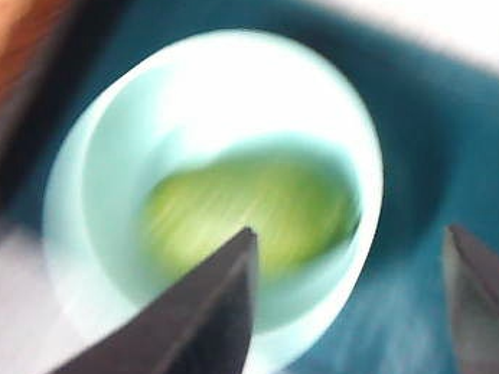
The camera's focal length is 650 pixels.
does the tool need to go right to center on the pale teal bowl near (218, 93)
no
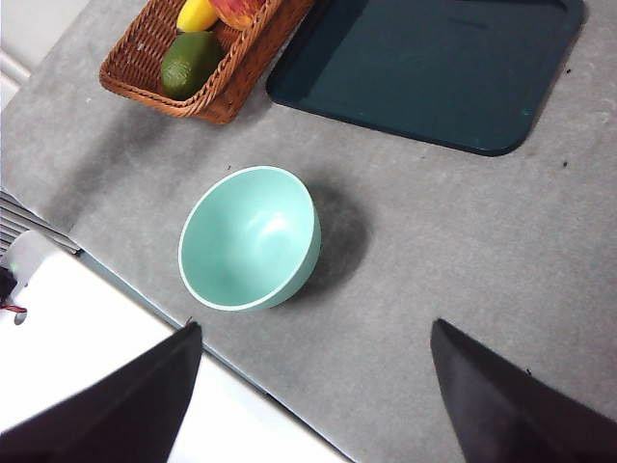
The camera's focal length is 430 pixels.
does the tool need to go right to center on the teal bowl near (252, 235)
no
